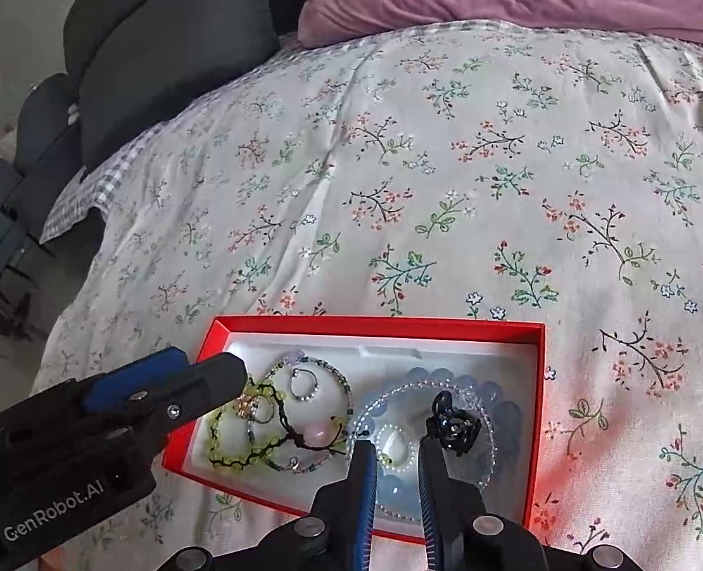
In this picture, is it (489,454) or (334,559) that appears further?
(489,454)

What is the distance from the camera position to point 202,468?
0.577 ft

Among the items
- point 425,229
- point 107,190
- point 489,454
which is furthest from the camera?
point 107,190

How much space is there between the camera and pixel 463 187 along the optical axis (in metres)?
0.28

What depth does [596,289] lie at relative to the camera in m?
0.20

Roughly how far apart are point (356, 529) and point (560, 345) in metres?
0.17

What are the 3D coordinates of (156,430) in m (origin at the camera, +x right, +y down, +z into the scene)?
(-0.064, 0.043, 0.108)

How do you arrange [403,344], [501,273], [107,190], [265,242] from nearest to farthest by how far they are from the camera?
[403,344], [501,273], [265,242], [107,190]

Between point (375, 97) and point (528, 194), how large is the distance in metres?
0.20

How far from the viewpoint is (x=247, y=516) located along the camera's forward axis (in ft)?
0.65

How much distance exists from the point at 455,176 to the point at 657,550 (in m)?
0.28

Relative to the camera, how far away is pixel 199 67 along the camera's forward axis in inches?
27.80

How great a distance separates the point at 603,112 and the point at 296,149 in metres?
0.30

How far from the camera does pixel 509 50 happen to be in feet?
1.12

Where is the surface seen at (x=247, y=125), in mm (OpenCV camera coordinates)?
(-135, -207, 459)

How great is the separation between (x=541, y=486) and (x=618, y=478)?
0.128 feet

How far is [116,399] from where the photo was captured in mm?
154

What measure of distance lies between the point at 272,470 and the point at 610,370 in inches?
7.14

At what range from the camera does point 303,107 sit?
16.45 inches

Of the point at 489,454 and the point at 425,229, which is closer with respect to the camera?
the point at 489,454

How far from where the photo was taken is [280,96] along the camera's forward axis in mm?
459

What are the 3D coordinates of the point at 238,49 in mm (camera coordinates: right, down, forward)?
(-247, -503, 691)
